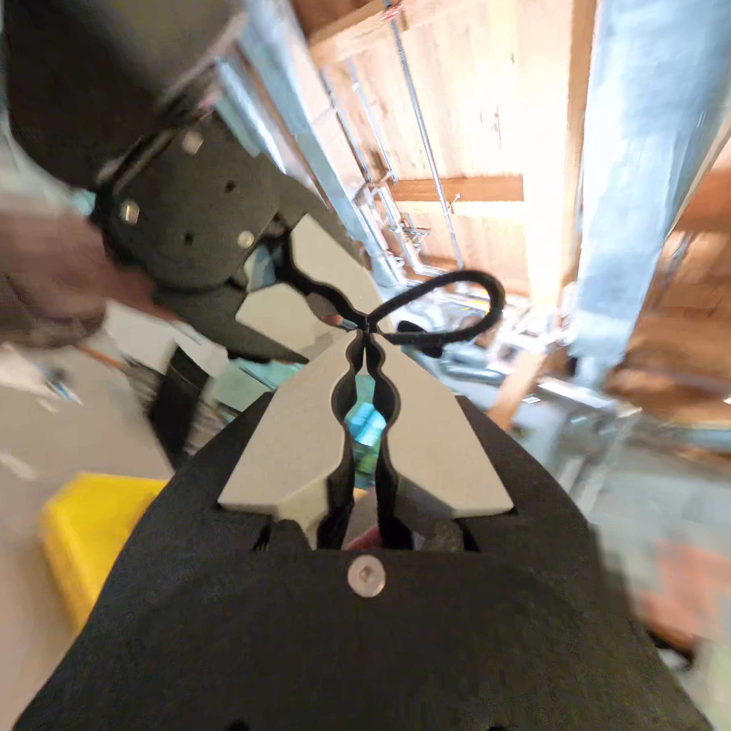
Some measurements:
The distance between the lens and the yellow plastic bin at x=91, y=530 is 53.5 cm.
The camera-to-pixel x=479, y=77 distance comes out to 203.0 cm.
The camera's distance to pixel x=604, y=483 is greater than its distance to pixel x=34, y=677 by 336.0 cm.
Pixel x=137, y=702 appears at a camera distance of 3.8 cm.
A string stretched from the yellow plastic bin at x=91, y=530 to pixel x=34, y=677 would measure 24.1 cm.
